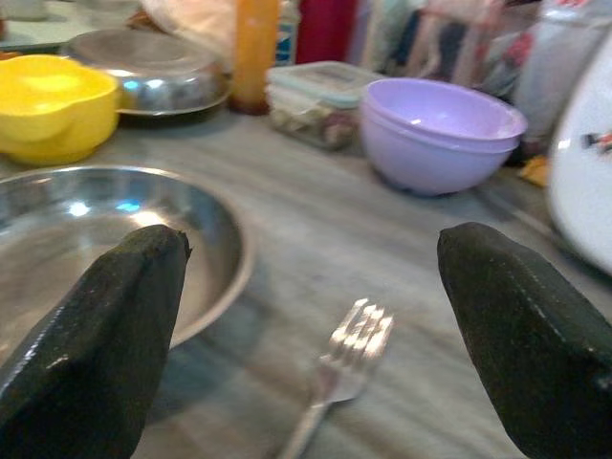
distance from camera to pixel 123,177, in cm?

24.2 centimeters

Let me know the depth of pixel 177,198. [cm]

24.5 centimeters

Please tell me the depth of pixel 345,435 as seen from the camera. [cm]

16.4 centimeters

Measure pixel 228,235 to pixel 345,435, straight line. [cm]

12.1 centimeters

Is it pixel 457,442 or pixel 223,223 that's farther from the camera?

pixel 223,223

For my depth test, please say which of pixel 158,280 and pixel 228,235 is the farther object.

pixel 228,235

Distance between pixel 457,442 and pixel 177,198 please
[cm]

20.0 centimeters

Could you tell me how far apart pixel 123,177 and pixel 223,223 really are, in cm?

7.2 centimeters

